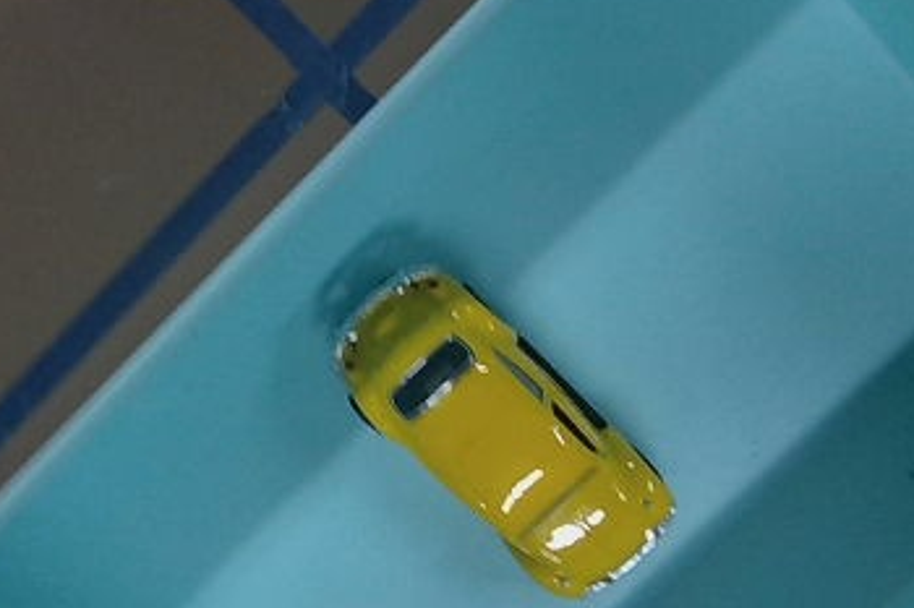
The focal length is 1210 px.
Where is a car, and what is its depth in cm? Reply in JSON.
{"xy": [442, 374], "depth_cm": 31.8}
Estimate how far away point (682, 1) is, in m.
0.330
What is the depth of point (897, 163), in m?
0.344
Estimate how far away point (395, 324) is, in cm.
32.6
